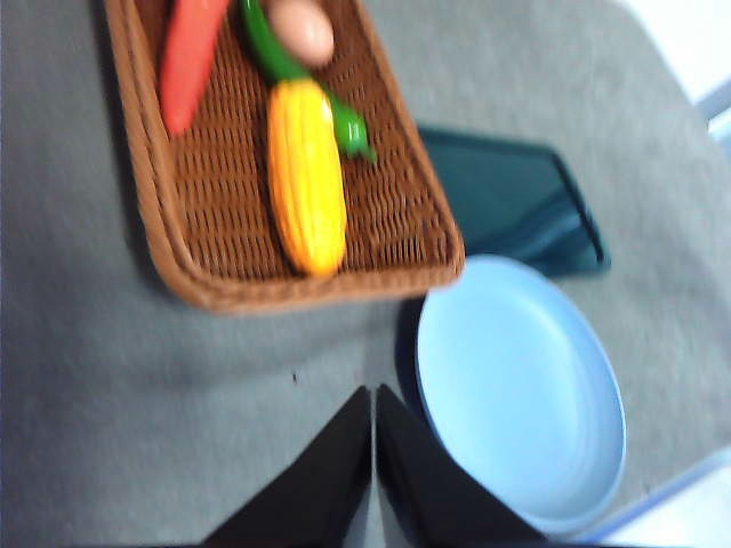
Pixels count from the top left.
1. How far does the carrot lie from the point of view of this shot?
A: 111 centimeters B: 61 centimeters C: 33 centimeters D: 205 centimeters
C
2. to point at the corn how must the gripper move in left right and up down
A: left by 4 centimeters / up by 2 centimeters B: right by 4 centimeters / up by 2 centimeters
A
3. Give me the in-plane correction for aiming the gripper at the carrot.
A: right by 12 centimeters / up by 8 centimeters B: left by 12 centimeters / down by 8 centimeters C: right by 12 centimeters / down by 8 centimeters D: left by 12 centimeters / up by 8 centimeters
D
4. Is the basket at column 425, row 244 rightward of where the gripper currently is?
A: Yes B: No
A
5. how far ahead of the gripper tips is the basket along its axis
A: 13 centimeters B: 7 centimeters C: 42 centimeters D: 24 centimeters
D
6. What advance is still needed to bring the fingertips level with the corn?
A: 72 centimeters B: 39 centimeters C: 12 centimeters D: 21 centimeters
D
